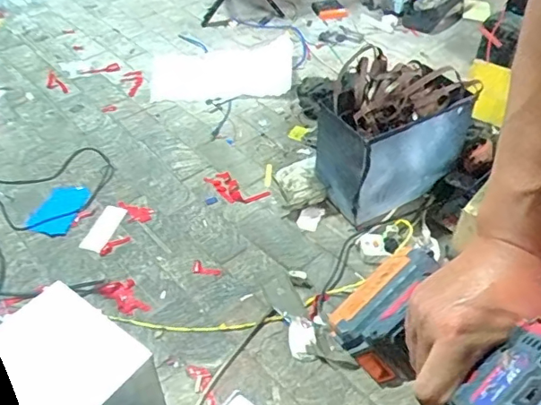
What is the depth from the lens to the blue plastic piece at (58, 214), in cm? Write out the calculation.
Edge pixels: (80, 186), (47, 236)
Real size across the view ≈ 16.6 cm
Apparent size = sqrt((80 - 47)^2 + (236 - 186)^2) = 60 px
Focal length ≈ 520 px
Depth = focal length * real size / apparent size = 520 * 16.6 / 60 = 143.9 cm
